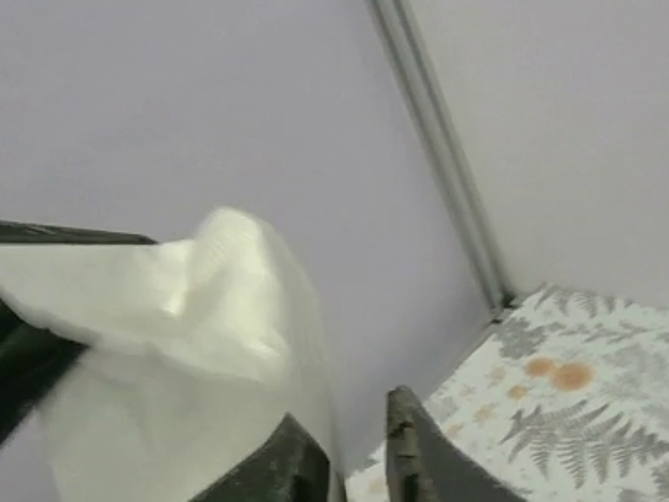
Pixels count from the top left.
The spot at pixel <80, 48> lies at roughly 57.1 centimeters from the camera.
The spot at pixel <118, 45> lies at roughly 58.8 centimeters from the camera.
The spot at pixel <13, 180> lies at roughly 55.1 centimeters from the camera.
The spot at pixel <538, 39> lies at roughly 63.6 centimeters from the camera.
